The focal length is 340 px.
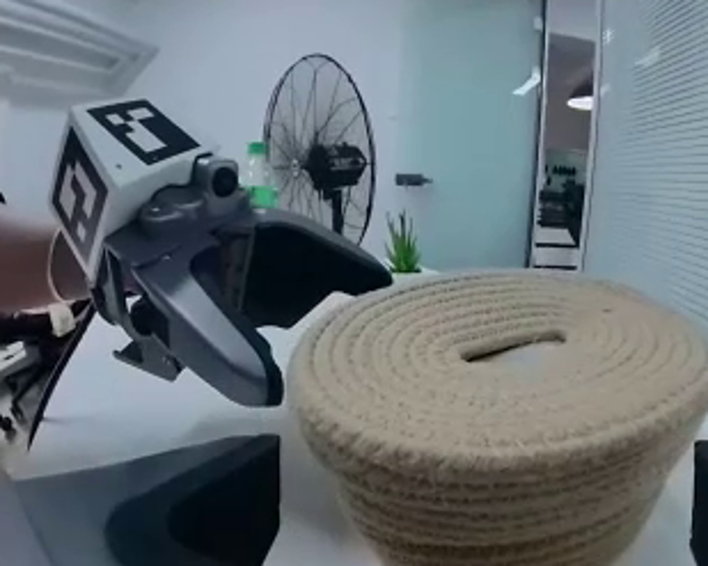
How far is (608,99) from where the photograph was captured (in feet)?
3.092

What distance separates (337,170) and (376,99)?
3.428ft

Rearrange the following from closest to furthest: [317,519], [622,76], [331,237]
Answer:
[317,519] < [331,237] < [622,76]

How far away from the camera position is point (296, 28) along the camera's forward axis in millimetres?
2027

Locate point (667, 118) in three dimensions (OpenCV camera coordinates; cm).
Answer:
(81.3, -46.8, 62.4)

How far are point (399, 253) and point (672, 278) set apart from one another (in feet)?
2.474

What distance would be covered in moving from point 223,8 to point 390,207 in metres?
1.843

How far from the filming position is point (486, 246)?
7.042ft

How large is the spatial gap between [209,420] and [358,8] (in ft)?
8.004

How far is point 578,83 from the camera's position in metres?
1.665

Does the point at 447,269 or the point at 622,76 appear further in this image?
the point at 447,269

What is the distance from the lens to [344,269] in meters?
0.243

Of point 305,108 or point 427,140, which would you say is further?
point 427,140

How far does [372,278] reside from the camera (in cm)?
23.9

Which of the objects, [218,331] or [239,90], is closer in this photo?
[218,331]

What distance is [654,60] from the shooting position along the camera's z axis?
25.52 inches

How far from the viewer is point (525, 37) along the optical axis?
5.599ft

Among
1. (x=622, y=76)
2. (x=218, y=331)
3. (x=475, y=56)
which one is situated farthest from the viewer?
(x=475, y=56)

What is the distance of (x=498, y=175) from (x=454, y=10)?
3.628ft

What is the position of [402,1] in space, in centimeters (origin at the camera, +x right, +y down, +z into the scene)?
(18.0, -176.2, 183.2)

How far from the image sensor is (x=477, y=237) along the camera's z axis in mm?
2140

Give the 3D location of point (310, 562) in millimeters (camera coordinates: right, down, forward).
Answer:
(-33, 148, 165)

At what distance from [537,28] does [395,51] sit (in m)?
0.922
